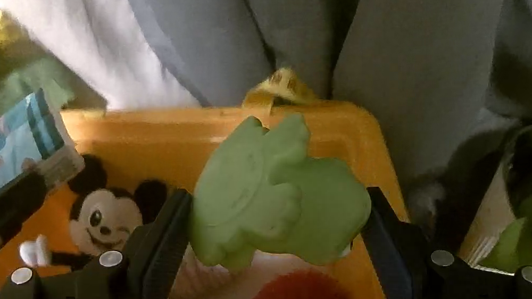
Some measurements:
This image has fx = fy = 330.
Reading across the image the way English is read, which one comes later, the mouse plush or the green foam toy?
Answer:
the green foam toy
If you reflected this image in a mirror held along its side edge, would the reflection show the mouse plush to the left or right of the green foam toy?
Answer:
right
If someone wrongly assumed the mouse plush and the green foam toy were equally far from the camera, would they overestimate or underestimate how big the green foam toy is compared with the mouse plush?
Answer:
overestimate
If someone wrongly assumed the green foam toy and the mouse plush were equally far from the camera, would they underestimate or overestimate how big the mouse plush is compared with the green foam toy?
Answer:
underestimate
